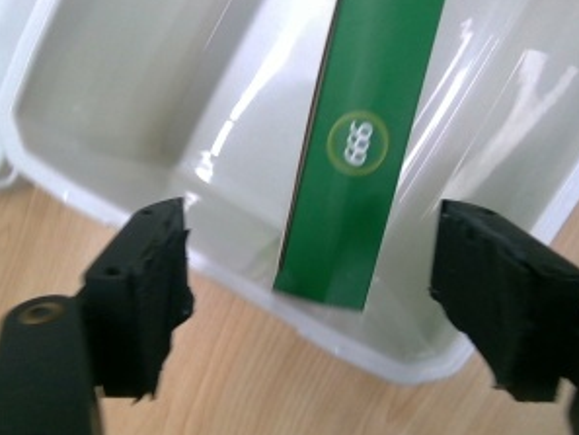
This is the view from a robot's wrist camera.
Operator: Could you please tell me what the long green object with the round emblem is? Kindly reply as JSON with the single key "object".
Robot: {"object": "box"}
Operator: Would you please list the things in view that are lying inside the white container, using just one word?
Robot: Box
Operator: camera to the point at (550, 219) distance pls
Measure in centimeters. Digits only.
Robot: 13.6
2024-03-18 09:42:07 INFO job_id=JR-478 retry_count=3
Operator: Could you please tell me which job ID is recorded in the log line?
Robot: Job ID JR-478
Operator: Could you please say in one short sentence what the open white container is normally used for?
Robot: It is normally used for holding or storing things.
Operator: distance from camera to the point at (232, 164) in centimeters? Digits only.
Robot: 26.1
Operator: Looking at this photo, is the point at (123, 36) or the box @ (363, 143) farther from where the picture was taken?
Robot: point at (123, 36)
